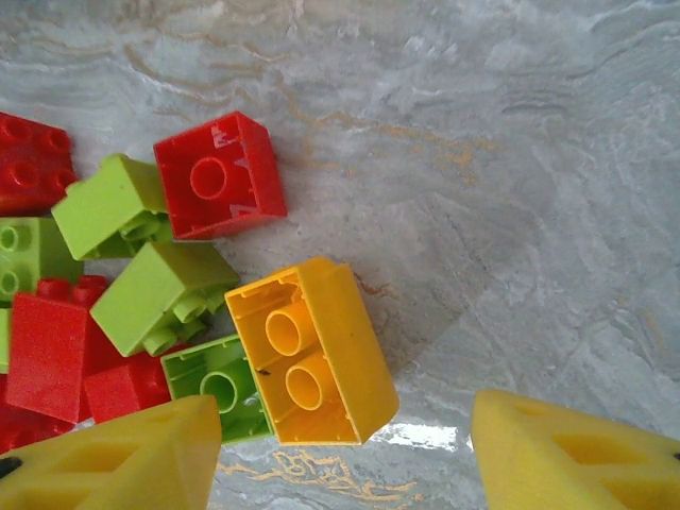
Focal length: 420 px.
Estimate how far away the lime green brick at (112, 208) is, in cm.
13.2
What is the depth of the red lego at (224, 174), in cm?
12.9
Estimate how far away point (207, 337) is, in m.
0.152
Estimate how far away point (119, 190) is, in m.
0.124
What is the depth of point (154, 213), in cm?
12.9
